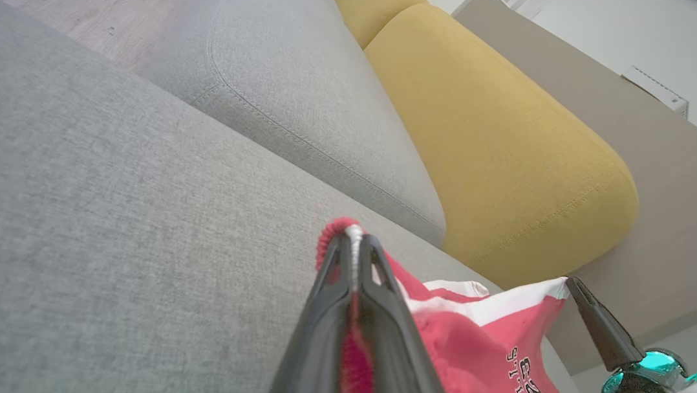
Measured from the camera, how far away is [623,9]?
48.98 inches

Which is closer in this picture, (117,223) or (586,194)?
(117,223)

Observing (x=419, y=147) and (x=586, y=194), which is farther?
(x=419, y=147)

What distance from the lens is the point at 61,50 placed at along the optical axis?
17.5cm

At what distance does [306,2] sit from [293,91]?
1.889 ft

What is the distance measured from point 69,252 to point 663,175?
1058mm

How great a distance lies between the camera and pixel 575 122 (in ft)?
2.222

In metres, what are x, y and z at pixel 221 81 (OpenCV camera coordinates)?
(-0.142, -0.128, 0.364)

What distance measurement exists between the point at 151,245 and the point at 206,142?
0.097 meters

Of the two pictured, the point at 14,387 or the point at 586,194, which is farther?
the point at 586,194

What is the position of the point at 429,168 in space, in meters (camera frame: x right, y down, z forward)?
(0.212, -0.072, 0.830)

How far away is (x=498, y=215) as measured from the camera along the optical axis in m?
0.649

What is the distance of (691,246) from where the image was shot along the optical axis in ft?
2.064

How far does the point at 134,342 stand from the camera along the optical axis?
3.75 inches

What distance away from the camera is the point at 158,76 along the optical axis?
382 millimetres

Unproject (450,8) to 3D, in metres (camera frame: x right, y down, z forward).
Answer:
(0.514, -0.950, 1.637)

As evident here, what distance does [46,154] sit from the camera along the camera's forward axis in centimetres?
11.8

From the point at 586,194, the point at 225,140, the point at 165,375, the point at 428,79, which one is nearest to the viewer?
the point at 165,375

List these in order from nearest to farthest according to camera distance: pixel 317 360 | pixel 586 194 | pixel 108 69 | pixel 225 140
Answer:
pixel 317 360 → pixel 108 69 → pixel 225 140 → pixel 586 194

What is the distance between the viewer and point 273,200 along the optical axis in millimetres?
204

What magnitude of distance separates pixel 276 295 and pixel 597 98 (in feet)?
3.749

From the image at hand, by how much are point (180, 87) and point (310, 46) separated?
11.78 inches

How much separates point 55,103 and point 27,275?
0.285ft
